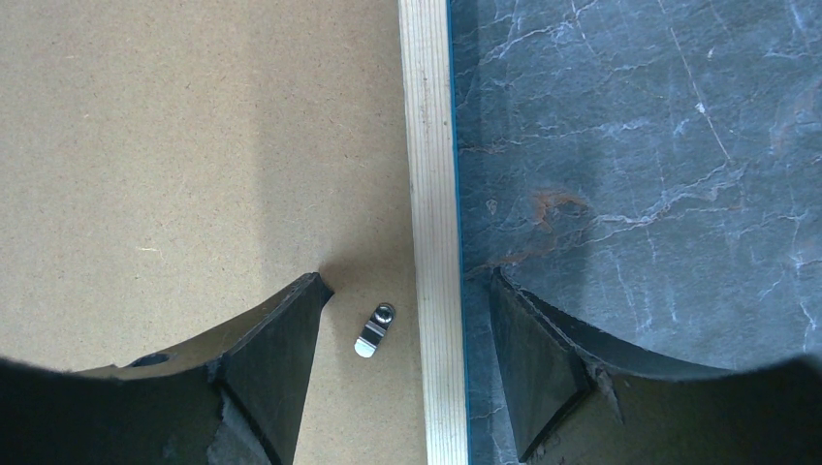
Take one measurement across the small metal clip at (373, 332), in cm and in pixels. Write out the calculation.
Real size ≈ 2.3 cm
Endpoints: (361, 355), (389, 304)
Size in pixels = √((389 - 361)² + (355 - 304)²) = 58 px
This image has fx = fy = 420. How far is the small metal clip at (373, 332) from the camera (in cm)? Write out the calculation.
Depth = focal length × real size / size in pixels = 420 × 2.3 / 58 = 16.7 cm
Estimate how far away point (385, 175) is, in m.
0.15
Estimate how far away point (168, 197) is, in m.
0.16
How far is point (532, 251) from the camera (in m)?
0.15
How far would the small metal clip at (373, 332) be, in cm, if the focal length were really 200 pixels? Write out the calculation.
Depth = focal length × real size / size in pixels = 200 × 2.3 / 58 = 7.9 cm
